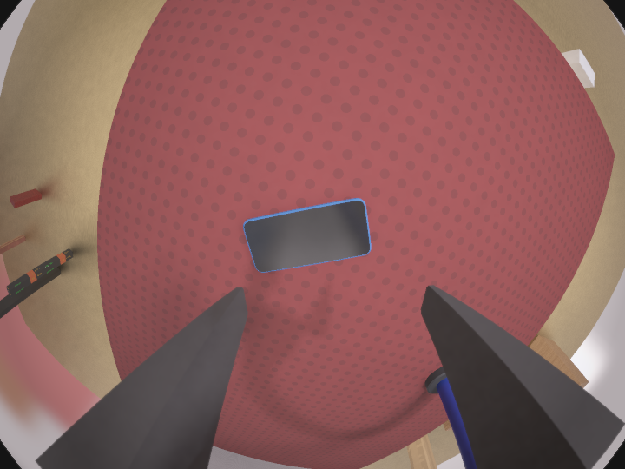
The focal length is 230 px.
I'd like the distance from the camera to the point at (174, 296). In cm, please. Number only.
33.1
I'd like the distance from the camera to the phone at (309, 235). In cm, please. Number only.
28.2
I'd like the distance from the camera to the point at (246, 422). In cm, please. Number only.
47.0
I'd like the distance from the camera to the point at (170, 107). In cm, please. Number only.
23.7
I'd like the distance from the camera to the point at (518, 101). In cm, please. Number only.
21.2
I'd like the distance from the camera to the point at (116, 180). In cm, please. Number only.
26.8
